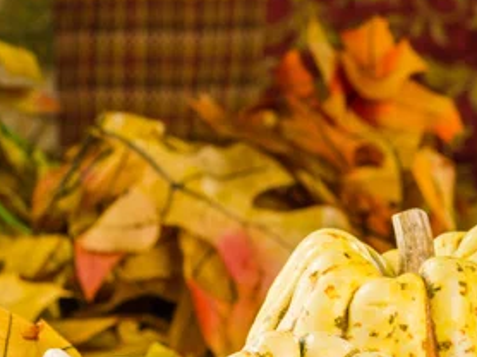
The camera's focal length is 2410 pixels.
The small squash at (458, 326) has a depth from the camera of 72 cm.
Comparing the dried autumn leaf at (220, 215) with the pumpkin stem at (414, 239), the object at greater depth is the dried autumn leaf.
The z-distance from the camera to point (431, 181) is 113 cm.
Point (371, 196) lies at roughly 113 cm from the camera.
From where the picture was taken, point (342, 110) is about 115 cm away.
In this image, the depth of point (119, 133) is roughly 111 cm.
